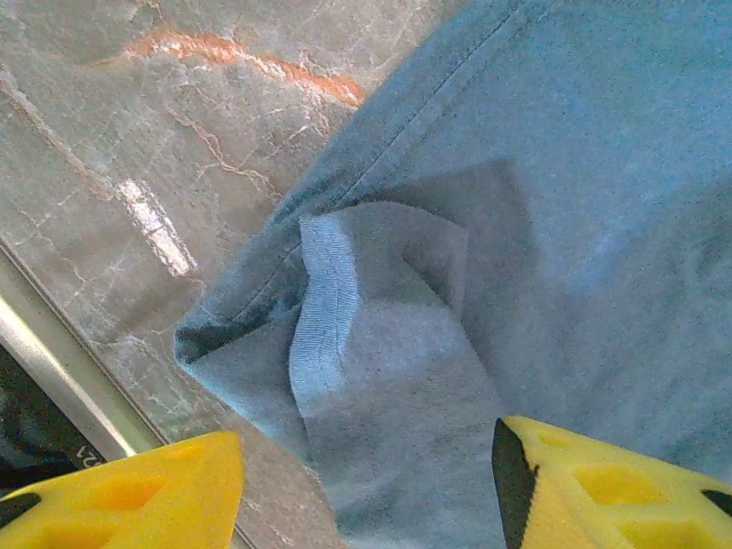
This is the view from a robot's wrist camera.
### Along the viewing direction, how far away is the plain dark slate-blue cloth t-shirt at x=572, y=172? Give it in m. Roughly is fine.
0.15 meters.

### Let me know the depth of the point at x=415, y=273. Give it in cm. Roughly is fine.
14 centimeters.

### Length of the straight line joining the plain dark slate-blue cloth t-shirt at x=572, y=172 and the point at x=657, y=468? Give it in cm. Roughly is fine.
11 centimeters.

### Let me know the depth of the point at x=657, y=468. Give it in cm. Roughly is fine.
7 centimeters.

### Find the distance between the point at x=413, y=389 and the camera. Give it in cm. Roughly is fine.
14 centimeters.

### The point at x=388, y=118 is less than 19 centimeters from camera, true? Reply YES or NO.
YES.

